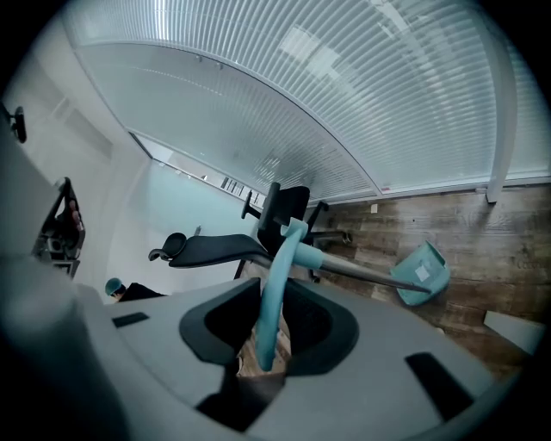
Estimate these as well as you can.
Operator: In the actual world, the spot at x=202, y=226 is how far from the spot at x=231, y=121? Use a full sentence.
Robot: The straight-line distance between the spot at x=202, y=226 and the spot at x=231, y=121 is 68.3 inches.
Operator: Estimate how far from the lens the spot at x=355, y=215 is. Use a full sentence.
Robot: The distance between the lens and the spot at x=355, y=215 is 31.5 inches.
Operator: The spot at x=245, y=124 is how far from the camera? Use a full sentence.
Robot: In this image, the depth of the spot at x=245, y=124 is roughly 24.2 inches.
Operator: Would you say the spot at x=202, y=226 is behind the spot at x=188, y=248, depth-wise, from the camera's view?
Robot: Yes.
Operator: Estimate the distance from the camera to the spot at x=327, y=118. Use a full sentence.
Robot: The distance from the camera to the spot at x=327, y=118 is 17.0 inches.
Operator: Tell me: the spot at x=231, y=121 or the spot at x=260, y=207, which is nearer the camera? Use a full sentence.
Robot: Between the spot at x=231, y=121 and the spot at x=260, y=207, the one closer to the camera is the spot at x=231, y=121.
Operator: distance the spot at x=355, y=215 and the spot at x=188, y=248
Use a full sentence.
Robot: The distance of the spot at x=355, y=215 from the spot at x=188, y=248 is about 42.6 inches.
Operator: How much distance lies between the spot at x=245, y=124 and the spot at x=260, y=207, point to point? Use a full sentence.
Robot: In the real scene, the spot at x=245, y=124 and the spot at x=260, y=207 are separated by 70.2 inches, point to point.
